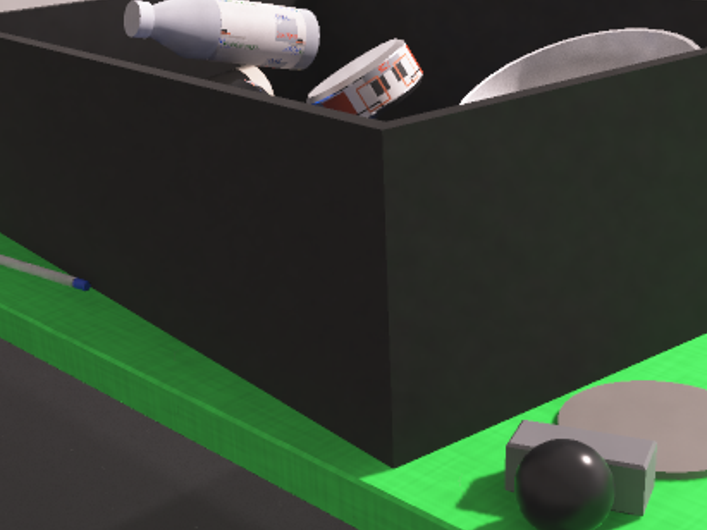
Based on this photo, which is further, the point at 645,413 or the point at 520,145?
the point at 645,413

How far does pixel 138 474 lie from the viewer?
2045mm

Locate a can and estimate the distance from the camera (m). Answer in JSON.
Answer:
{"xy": [370, 81], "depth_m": 0.806}

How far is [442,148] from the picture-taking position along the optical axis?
52.4 cm

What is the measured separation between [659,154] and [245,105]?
0.736 feet

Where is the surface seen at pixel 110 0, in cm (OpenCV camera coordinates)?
(-22.1, -24.0, 103.3)

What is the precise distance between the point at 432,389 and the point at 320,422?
0.074 metres

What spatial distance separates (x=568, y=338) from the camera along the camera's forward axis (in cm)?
61.5

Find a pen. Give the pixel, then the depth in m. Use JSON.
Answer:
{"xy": [38, 271], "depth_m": 0.836}

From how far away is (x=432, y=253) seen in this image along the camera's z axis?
53.6 cm

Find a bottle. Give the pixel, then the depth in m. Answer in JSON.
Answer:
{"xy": [227, 30], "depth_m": 0.977}

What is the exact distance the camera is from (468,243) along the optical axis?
1.803 feet

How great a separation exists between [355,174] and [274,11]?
530mm

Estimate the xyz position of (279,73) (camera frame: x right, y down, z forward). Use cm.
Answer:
(-7.6, -19.6, 116.6)

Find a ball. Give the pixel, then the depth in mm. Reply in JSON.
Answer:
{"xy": [565, 487], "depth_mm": 474}

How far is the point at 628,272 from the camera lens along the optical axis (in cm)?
63.2

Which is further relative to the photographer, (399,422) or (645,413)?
(645,413)

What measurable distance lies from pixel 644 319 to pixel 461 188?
0.573 feet

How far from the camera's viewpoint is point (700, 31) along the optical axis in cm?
82.0

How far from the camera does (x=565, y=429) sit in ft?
1.756
